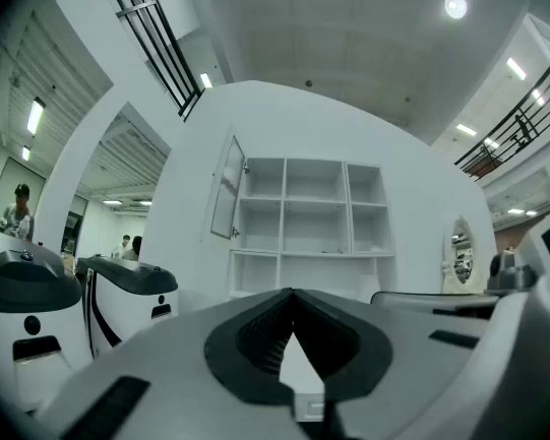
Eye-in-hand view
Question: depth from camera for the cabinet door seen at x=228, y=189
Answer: Looks like 0.80m.

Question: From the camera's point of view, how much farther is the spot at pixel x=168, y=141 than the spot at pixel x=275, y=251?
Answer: It's 0.69m deeper.

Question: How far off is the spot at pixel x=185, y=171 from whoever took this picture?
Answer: It's roughly 1.45m from the lens.

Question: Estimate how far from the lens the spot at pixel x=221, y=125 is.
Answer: Close to 1.60m.

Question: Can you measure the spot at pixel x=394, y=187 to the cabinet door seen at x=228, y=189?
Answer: About 1.35m, straight-line.

